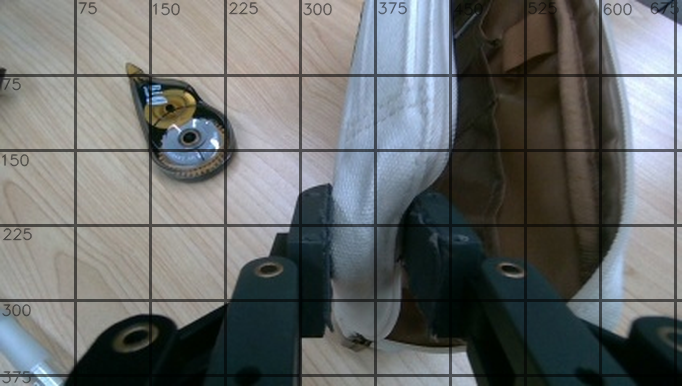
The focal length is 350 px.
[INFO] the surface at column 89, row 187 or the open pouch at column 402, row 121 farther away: the surface at column 89, row 187
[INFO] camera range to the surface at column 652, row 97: 26.3 cm
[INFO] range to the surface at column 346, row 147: 9.2 cm
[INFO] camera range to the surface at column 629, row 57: 28.1 cm
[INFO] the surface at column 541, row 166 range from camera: 13.4 cm
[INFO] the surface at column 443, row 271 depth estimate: 7.3 cm
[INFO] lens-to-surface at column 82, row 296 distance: 17.7 cm
